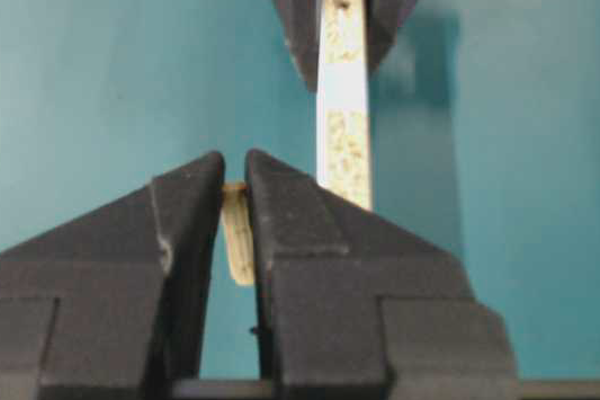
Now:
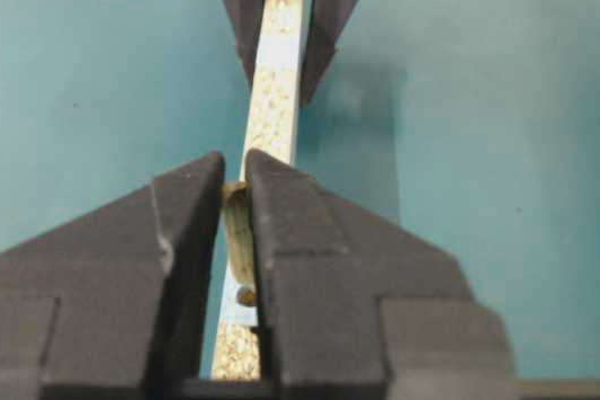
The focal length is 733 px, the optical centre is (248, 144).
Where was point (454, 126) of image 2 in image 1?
[510, 100]
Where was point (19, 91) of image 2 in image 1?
[58, 84]
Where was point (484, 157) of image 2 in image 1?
[541, 138]
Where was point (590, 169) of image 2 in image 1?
out of view
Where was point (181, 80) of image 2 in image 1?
[225, 56]
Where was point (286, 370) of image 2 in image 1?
on the gripper
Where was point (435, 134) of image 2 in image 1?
[491, 112]
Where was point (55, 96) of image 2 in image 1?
[98, 88]
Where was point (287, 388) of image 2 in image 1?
on the gripper
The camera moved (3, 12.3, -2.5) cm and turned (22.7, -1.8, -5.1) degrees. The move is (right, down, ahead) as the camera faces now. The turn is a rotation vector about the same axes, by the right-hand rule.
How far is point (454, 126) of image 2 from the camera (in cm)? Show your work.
In image 1: (510, 100)
Lens distortion: small
With the camera's turn undone = (510, 100) rotated by (-22.7, 1.8, 5.1) degrees = (544, 429)
Parallax in y = 429 - 126 = 303 px
Pixels from centre = 429 - 144 = 285 px
Depth = (focal length · move down - pixels from centre · move ahead) / parallax = (733 · 12.3 - 285 · (-2.5)) / 303 = (9015.9 - (-712.5)) / 303 = 9728.4 / 303 = 32.1 cm
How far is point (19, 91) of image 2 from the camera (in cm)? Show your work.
In image 1: (58, 84)
Lens distortion: small
With the camera's turn undone = (58, 84) rotated by (-22.7, 1.8, 5.1) degrees = (68, 365)
Parallax in y = 365 - 91 = 274 px
Pixels from centre = 365 - 144 = 221 px
Depth = (focal length · move down - pixels from centre · move ahead) / parallax = (733 · 12.3 - 221 · (-2.5)) / 274 = (9015.9 - (-552.5)) / 274 = 9568.4 / 274 = 34.9 cm
